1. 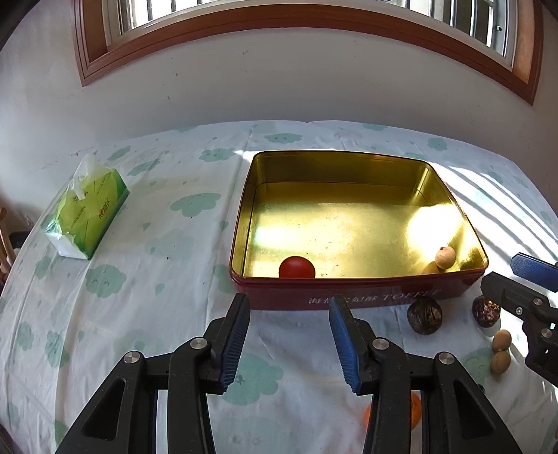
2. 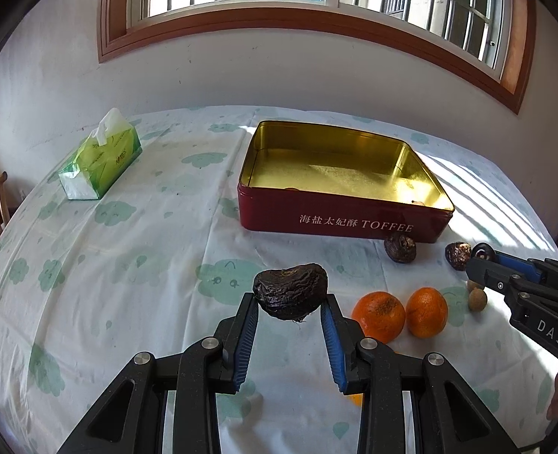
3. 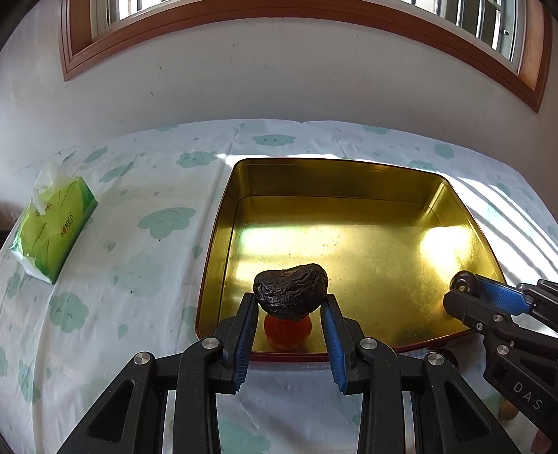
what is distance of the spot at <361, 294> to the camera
173 mm

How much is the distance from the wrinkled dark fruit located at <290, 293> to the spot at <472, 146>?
765 mm

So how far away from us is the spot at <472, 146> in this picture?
491 mm

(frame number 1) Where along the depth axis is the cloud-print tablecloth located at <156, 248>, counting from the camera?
237 mm

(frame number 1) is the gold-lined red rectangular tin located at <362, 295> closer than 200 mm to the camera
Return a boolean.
true

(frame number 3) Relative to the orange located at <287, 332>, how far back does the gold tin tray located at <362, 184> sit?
101 mm

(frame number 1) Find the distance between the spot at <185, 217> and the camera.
269 mm

